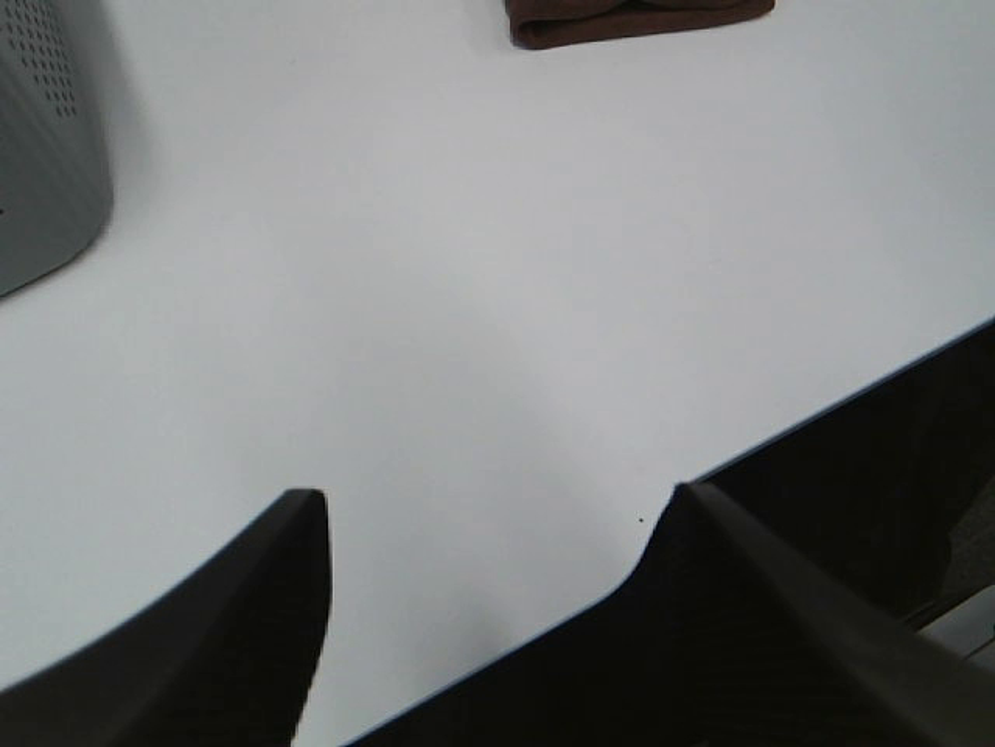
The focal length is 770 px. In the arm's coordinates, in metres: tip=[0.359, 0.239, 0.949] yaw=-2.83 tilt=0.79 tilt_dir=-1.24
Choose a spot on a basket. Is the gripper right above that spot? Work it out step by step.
Basket: at (47, 140)
Where the gripper would land: (488, 634)
Gap right in the picture ≈ -0.200 m
Gap up in the picture ≈ 0.201 m
Picture right, in the arm's axes = (cos(yaw), sin(yaw)) = (cos(-2.83), sin(-2.83)) = (-0.952, -0.307)
Picture up, in the arm's axes = (-sin(yaw), cos(yaw)) = (0.307, -0.952)
Move = gap right * picture right + gap up * picture up = -0.200 * (-0.952, -0.307) + 0.201 * (0.307, -0.952) = (0.252, -0.130) m
New position = tip + move = (0.359, 0.239) + (0.252, -0.130) = (0.611, 0.109) m
Length of the move = sqrt(0.252^2 + (-0.130)^2) = 0.284 m
Lined up (within 0.02 m)? 0.284 >= 0.02, so no
